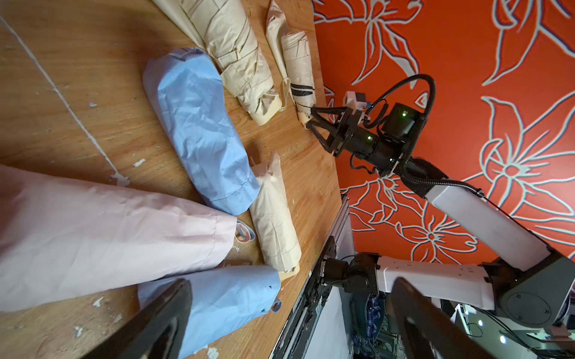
> How far is point (275, 98) away from point (232, 97), in meters?
approximately 0.061 metres
> How far does point (349, 28) lie from the point of view of this shot, in meters?
approximately 0.586 metres
> In this picture, how far from the camera is point (232, 97), in meters?
approximately 0.289 metres
> How far is point (432, 158) from where the picture was taken, in meters?
approximately 0.609 metres
> From where this photo was taken, how far away is point (497, 72), in meters?
approximately 0.479 metres
> closer to camera: point (275, 98) or point (205, 342)?
point (205, 342)
> camera to point (525, 174) distance pls
Give it in meters.
approximately 0.522 metres
